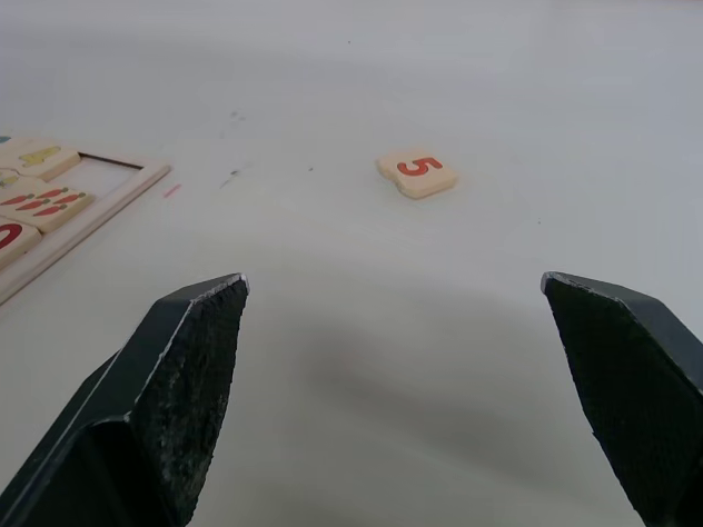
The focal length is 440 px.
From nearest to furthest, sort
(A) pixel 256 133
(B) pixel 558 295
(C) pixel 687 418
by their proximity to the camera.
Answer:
(C) pixel 687 418
(B) pixel 558 295
(A) pixel 256 133

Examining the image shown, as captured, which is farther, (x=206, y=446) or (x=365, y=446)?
(x=365, y=446)

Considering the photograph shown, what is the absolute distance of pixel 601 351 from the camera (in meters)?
0.079

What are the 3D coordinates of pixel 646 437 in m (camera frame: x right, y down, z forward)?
(0.046, 0.027, 0.067)

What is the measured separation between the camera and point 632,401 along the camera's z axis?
70mm

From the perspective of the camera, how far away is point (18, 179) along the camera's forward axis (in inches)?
8.30

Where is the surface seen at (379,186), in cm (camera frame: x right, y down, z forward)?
(1.3, -3.7, 20.9)

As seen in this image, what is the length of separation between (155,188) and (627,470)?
212 mm

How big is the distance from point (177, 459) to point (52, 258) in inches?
5.82

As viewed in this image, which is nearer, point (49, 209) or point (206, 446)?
point (206, 446)

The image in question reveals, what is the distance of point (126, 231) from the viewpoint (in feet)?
0.620

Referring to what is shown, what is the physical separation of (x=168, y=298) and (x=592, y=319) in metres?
0.078

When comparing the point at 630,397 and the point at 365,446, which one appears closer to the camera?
the point at 630,397

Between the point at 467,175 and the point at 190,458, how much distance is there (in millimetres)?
183

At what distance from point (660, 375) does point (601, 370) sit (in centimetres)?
1.6

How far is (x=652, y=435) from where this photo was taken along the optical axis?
0.066 metres

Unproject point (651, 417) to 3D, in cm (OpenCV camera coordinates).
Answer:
(4.6, 2.3, 6.6)

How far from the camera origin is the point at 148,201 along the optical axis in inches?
8.08

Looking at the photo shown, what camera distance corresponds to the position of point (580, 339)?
8.7cm

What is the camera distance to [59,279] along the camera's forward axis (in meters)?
0.168

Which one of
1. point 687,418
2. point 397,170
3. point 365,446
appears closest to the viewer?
point 687,418

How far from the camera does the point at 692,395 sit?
0.059 m

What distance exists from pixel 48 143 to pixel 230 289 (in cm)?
21.6
